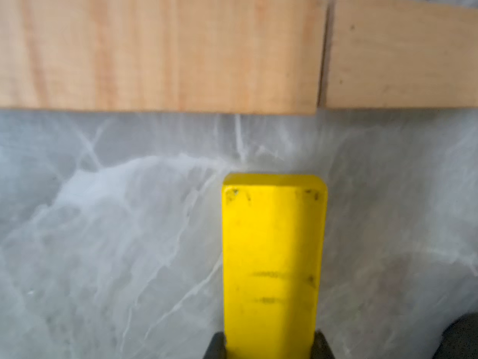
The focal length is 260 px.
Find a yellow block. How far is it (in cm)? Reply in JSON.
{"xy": [274, 207], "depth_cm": 7.5}
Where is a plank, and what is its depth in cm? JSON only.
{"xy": [412, 54], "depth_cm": 7.1}
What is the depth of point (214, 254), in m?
0.091
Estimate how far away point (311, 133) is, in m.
0.085
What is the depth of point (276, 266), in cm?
7.9
